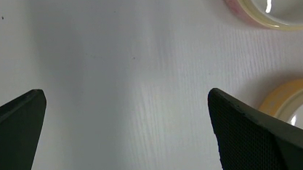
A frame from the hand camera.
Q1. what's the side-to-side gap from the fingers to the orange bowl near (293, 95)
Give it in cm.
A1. About 16.9 centimeters to the right.

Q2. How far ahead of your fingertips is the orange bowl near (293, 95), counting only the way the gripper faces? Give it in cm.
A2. 7.4 centimeters in the pointing direction.

